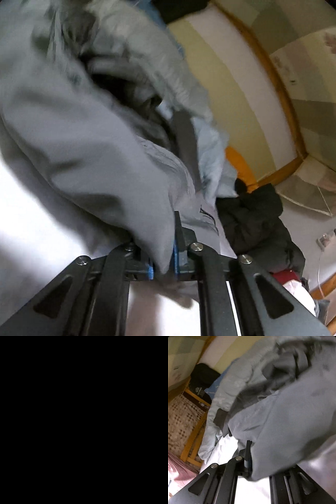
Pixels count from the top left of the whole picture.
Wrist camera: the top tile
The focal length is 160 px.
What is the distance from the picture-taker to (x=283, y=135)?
3.385ft

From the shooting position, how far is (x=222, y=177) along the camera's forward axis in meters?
0.797

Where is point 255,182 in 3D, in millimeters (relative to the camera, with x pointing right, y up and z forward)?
(622, -95, 1007)

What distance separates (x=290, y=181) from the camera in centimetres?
94.3

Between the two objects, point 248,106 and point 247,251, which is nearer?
point 247,251

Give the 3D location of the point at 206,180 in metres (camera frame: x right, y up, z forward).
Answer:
(0.145, -0.047, 0.593)

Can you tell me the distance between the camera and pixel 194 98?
28.70 inches

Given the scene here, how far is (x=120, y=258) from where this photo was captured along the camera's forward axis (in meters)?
0.066

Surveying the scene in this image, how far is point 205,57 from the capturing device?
87.7 cm

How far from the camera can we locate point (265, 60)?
795mm

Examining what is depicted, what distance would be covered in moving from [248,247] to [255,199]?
213 millimetres

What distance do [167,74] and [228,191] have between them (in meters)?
0.573

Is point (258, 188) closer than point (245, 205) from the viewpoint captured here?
No

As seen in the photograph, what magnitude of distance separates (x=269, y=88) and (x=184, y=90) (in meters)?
0.779

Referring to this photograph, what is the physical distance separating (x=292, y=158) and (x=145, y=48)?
4.541ft

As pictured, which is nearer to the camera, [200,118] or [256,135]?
[200,118]

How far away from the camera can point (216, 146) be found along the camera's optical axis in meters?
0.619
